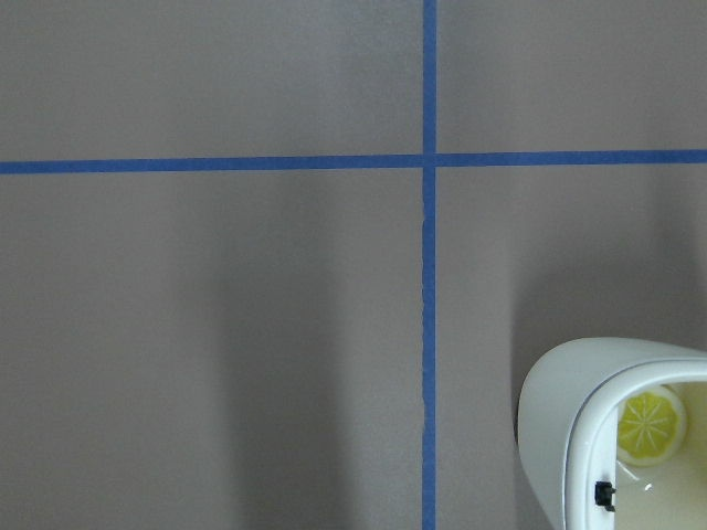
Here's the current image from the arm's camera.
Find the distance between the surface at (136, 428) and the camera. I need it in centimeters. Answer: 40.2 centimeters
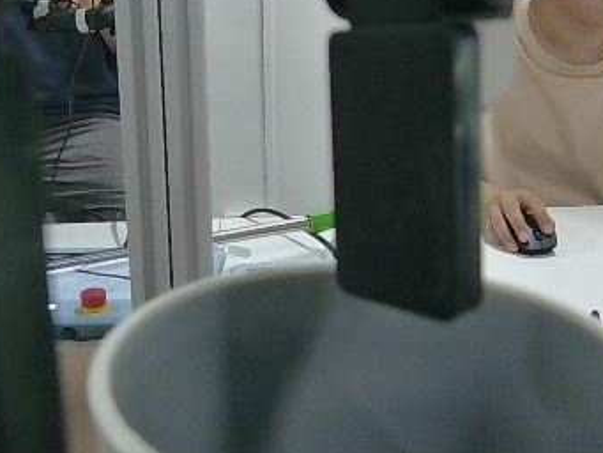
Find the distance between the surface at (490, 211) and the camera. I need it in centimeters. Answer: 122.8 centimeters
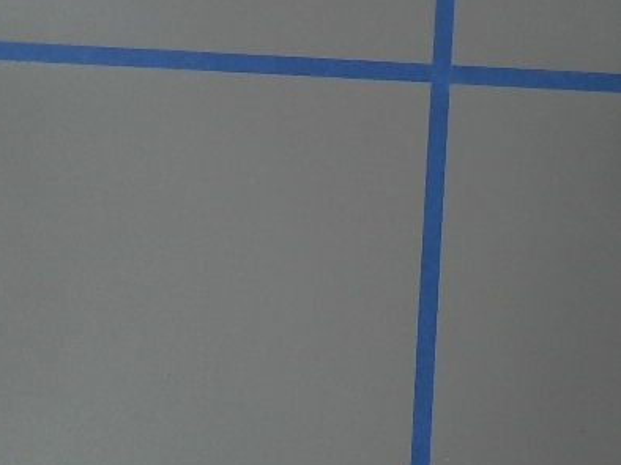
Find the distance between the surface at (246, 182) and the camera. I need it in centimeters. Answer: 38.6 centimeters
